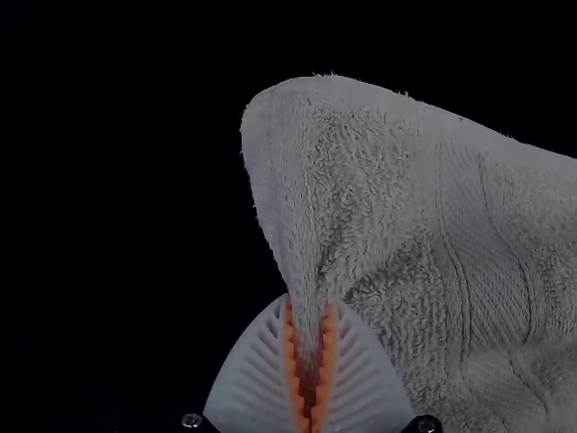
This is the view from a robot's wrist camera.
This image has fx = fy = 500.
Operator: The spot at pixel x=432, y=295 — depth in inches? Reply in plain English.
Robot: The spot at pixel x=432, y=295 has a depth from the camera of 6.0 inches.
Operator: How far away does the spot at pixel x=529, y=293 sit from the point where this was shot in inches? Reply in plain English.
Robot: Seen from the camera, the spot at pixel x=529, y=293 lies at a depth of 6.1 inches.
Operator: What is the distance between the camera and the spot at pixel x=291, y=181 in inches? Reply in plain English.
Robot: The range from the camera to the spot at pixel x=291, y=181 is 5.8 inches.
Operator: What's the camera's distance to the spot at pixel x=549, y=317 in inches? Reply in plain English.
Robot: The estimated depth of the spot at pixel x=549, y=317 from the camera is 6.1 inches.
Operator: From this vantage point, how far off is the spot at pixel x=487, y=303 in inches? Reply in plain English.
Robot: In this image, the depth of the spot at pixel x=487, y=303 is roughly 6.1 inches.
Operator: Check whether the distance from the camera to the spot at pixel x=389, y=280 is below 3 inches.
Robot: nope
